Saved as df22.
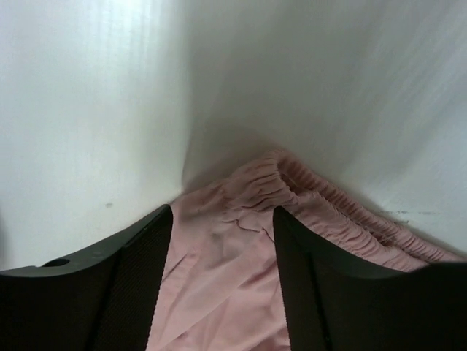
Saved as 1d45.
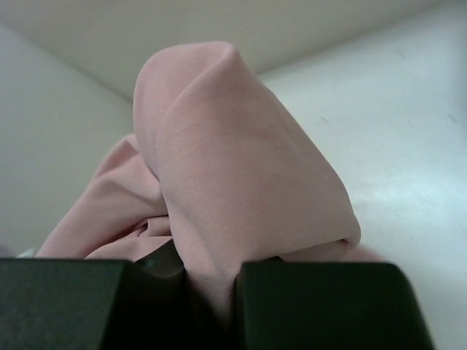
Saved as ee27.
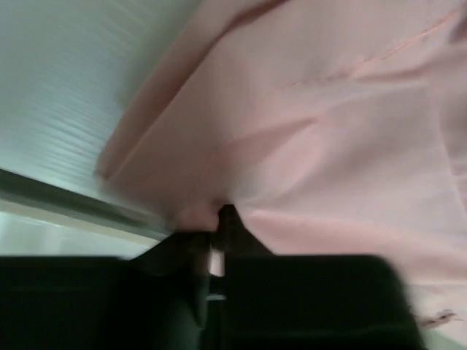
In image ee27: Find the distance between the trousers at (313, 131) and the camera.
It's 10.2 cm away.

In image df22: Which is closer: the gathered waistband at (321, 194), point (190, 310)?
Closer: the gathered waistband at (321, 194)

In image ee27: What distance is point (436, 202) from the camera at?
The camera is 13.6 cm from point (436, 202).

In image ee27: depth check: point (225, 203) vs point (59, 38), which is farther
point (225, 203)

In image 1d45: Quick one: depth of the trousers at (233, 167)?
8.3 cm or so.

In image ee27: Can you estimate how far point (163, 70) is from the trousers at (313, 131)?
5.5 cm

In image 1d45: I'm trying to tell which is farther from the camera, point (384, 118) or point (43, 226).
It would be point (43, 226).

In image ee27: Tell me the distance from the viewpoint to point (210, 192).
About 12.1 cm.

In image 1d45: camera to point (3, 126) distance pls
60.5 cm from the camera.

